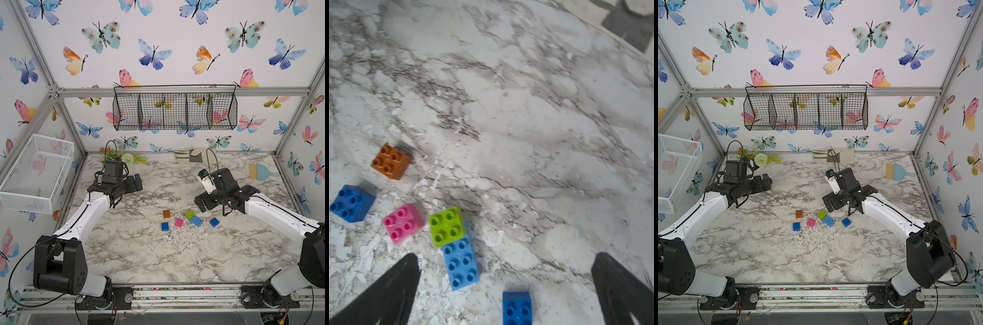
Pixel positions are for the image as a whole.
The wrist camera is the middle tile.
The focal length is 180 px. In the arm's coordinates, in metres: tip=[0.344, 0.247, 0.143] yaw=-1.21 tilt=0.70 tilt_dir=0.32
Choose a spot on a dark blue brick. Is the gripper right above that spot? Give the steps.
Dark blue brick: pixel (517, 308)
Where the gripper would land: (498, 233)
Error right in the image ≈ 0.020 m
Error up in the image ≈ -0.069 m
Image right, in the arm's axes = (cos(yaw), sin(yaw)) = (cos(-1.21), sin(-1.21)) = (0.353, -0.936)
Image up, in the arm's axes = (-sin(yaw), cos(yaw)) = (0.936, 0.353)
Move = error right * image right + error up * image up = 0.020 * (0.353, -0.936) + (-0.069) * (0.936, 0.353) = (-0.058, -0.043) m
Goal = tip + move = (0.344, 0.247) + (-0.058, -0.043) = (0.286, 0.204) m
Length of the move = sqrt((-0.058)^2 + (-0.043)^2) = 0.072 m
Lined up (within 0.02 m)? 0.072 >= 0.02, so no
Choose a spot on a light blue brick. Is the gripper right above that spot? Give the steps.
Light blue brick: pixel (460, 262)
Where the gripper would land: (498, 233)
Error right in the image ≈ -0.042 m
Error up in the image ≈ -0.027 m
Image right, in the arm's axes = (cos(yaw), sin(yaw)) = (cos(-1.21), sin(-1.21)) = (0.353, -0.936)
Image up, in the arm's axes = (-sin(yaw), cos(yaw)) = (0.936, 0.353)
Move = error right * image right + error up * image up = -0.042 * (0.353, -0.936) + (-0.027) * (0.936, 0.353) = (-0.040, 0.030) m
Goal = tip + move = (0.344, 0.247) + (-0.040, 0.030) = (0.304, 0.277) m
Length of the move = sqrt((-0.040)^2 + 0.030^2) = 0.050 m
Lined up (within 0.02 m)? 0.050 >= 0.02, so no
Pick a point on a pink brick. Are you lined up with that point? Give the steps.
Pink brick: pixel (403, 222)
Where the gripper would land: (498, 233)
Error right in the image ≈ -0.111 m
Error up in the image ≈ 0.012 m
Image right, in the arm's axes = (cos(yaw), sin(yaw)) = (cos(-1.21), sin(-1.21)) = (0.353, -0.936)
Image up, in the arm's axes = (-sin(yaw), cos(yaw)) = (0.936, 0.353)
Move = error right * image right + error up * image up = -0.111 * (0.353, -0.936) + 0.012 * (0.936, 0.353) = (-0.028, 0.108) m
Goal = tip + move = (0.344, 0.247) + (-0.028, 0.108) = (0.316, 0.355) m
Length of the move = sqrt((-0.028)^2 + 0.108^2) = 0.112 m
Lined up (within 0.02 m)? 0.112 >= 0.02, so no
